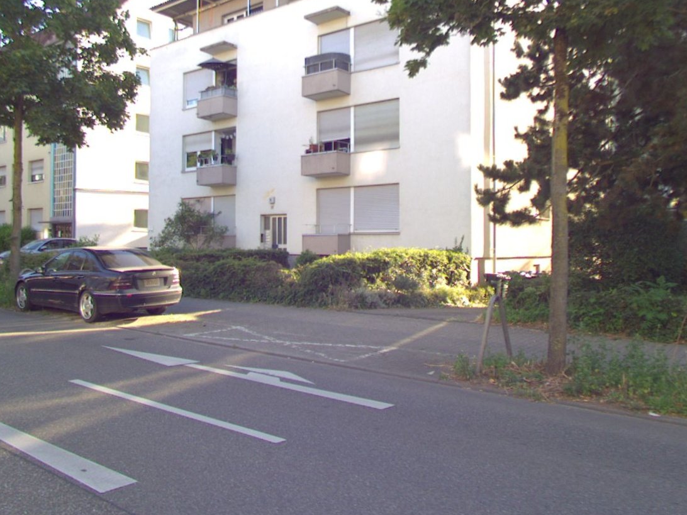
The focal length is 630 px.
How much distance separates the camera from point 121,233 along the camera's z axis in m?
34.5

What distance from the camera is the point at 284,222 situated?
79.9 feet

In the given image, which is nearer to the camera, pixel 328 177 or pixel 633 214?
pixel 633 214

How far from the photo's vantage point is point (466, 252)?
64.2 ft

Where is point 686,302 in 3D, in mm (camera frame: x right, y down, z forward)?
(5009, 632, 9796)

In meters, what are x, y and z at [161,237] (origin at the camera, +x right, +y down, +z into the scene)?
(-7.82, -0.82, 26.38)

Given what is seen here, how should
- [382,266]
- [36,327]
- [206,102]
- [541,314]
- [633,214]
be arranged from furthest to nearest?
1. [206,102]
2. [382,266]
3. [633,214]
4. [541,314]
5. [36,327]

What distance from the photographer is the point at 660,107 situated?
35.8ft

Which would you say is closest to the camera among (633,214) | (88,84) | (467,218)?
(633,214)

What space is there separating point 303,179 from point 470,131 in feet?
22.2

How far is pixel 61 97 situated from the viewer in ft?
43.2

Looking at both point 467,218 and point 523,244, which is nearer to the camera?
point 467,218

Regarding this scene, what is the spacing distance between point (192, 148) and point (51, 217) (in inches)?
460

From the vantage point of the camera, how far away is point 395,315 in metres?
12.4

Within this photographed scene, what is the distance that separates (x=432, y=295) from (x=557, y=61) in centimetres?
938

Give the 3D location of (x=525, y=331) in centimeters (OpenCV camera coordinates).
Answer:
(298, 117, 1079)

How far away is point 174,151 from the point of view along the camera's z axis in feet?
92.2

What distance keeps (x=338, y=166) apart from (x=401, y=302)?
7742 millimetres

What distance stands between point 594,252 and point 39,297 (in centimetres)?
1211

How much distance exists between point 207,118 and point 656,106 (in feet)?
62.0

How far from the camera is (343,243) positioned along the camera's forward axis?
22010 mm

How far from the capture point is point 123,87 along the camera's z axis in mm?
15038

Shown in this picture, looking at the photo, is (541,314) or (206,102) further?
(206,102)
